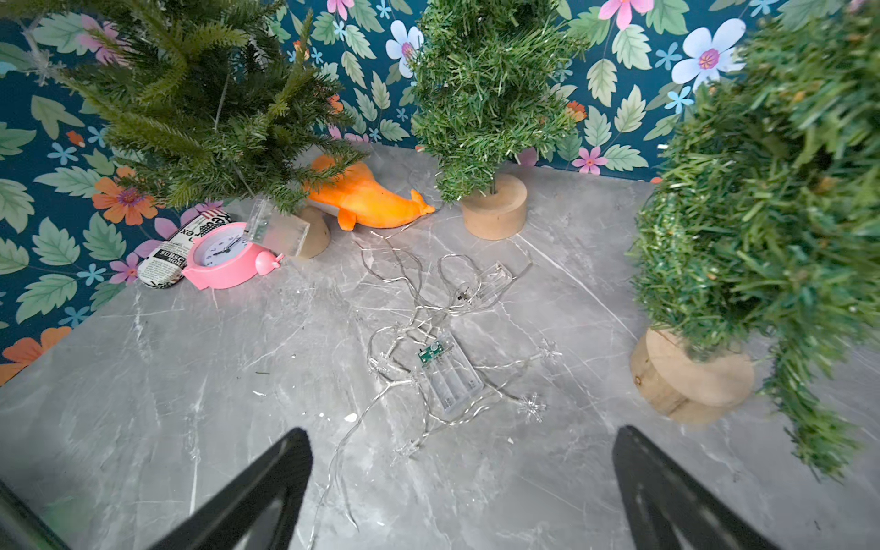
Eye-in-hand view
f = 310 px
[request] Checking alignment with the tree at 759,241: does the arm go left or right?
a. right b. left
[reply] a
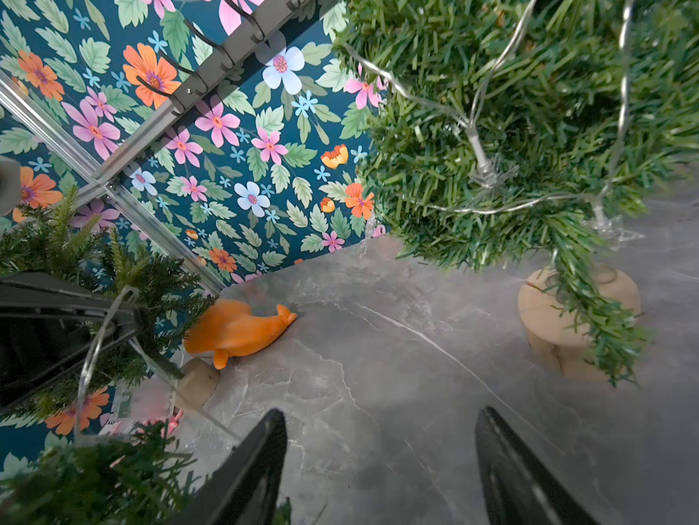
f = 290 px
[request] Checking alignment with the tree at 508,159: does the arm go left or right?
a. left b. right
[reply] b
